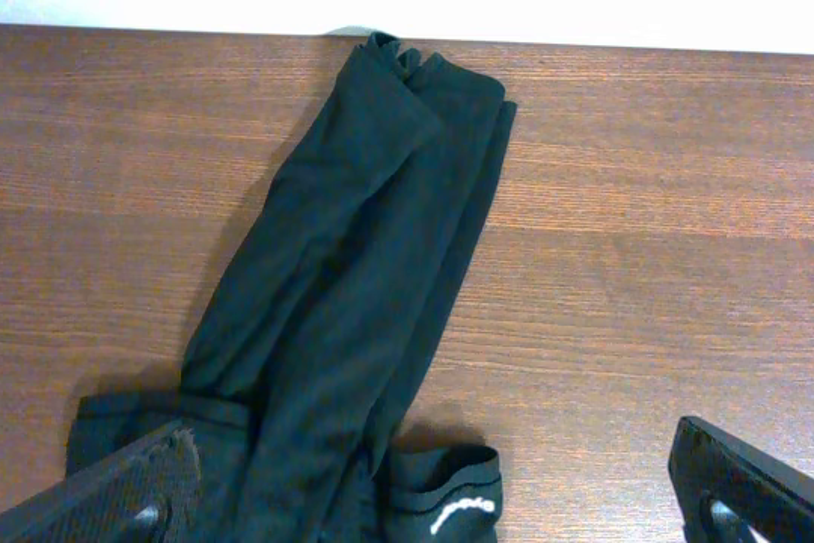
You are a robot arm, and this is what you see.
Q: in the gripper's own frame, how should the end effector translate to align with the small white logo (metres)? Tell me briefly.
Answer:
Roughly 0.030 metres right and 0.208 metres down.
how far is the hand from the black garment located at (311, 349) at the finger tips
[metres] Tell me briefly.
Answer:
About 0.249 metres from the black garment.
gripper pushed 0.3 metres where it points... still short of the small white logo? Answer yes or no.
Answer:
No.
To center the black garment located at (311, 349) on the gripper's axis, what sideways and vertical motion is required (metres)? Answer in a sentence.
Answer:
Shift 0.085 metres left and 0.119 metres down.
